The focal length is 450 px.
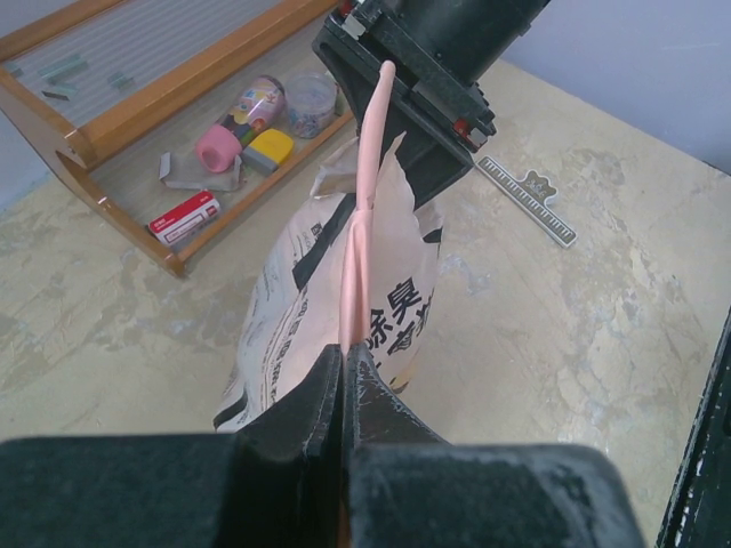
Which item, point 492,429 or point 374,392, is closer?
point 374,392

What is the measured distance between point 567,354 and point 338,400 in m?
0.413

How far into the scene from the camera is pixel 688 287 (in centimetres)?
50.1

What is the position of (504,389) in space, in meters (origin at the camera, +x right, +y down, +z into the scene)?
(0.129, 0.108, 0.429)

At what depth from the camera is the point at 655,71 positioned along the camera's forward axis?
581 mm

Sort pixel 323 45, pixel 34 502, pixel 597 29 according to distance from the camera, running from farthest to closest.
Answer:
pixel 597 29, pixel 323 45, pixel 34 502

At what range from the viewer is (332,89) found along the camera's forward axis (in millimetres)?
520

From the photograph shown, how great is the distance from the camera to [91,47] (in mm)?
375

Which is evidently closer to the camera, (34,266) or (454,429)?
(454,429)

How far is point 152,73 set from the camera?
369 millimetres

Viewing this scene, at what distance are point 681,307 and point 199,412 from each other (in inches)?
20.22

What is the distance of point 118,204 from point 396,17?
39.8 centimetres

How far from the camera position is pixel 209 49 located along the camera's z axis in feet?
1.238

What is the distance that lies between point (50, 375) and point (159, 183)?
222 mm

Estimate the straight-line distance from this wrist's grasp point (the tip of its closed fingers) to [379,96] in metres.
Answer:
0.098

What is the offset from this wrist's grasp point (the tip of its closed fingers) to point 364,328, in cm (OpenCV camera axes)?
(0.6, -0.8, 0.4)

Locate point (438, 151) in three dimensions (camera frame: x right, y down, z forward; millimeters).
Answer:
(36, -68, 239)

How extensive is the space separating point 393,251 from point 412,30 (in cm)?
10.4

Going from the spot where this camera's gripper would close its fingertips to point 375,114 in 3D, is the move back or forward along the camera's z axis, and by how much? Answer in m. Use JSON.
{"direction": "forward", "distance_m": 0.020}

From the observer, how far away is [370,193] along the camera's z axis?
164 millimetres

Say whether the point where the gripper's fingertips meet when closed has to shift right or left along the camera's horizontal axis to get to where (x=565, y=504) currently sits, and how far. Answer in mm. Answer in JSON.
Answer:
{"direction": "right", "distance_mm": 22}

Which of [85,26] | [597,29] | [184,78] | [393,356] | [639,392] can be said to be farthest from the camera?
[597,29]

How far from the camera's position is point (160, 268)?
454mm

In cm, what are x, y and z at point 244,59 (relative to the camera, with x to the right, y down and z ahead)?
(-11.5, -19.8, 40.1)

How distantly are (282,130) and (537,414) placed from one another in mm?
424

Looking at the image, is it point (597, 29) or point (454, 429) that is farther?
point (597, 29)

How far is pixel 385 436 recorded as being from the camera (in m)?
0.076
